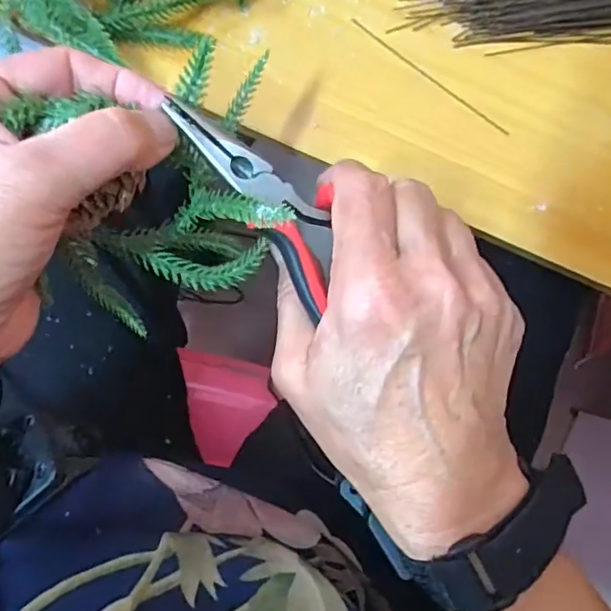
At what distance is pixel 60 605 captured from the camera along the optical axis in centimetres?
22.9

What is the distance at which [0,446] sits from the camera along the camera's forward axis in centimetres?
21.3

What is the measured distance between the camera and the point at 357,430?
0.199m

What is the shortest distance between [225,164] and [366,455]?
0.113m

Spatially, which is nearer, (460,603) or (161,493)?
(460,603)

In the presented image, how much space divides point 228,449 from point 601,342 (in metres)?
0.527

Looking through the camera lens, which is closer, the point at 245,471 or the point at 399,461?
the point at 399,461

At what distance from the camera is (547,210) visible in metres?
0.305

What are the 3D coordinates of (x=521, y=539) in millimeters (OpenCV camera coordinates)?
(72, 78, 195)

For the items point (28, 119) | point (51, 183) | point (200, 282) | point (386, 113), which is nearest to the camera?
point (51, 183)

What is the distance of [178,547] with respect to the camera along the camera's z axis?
0.832ft

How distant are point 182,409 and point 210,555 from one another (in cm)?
20.7

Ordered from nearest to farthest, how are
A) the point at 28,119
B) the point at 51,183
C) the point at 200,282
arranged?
the point at 51,183 < the point at 28,119 < the point at 200,282

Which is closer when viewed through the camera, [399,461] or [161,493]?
[399,461]

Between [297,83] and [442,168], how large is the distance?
0.087 metres

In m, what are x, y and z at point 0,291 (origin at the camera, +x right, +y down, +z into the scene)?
(-0.091, -0.004, 0.174)

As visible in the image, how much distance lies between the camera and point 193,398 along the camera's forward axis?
46.8 cm

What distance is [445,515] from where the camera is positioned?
0.653 feet

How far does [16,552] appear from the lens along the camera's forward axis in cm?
25.9

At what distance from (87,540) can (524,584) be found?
0.632ft

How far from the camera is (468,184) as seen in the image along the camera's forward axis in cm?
30.2

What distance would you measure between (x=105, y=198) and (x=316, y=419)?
4.16 inches

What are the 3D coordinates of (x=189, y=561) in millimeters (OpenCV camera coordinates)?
(-50, 110, 250)
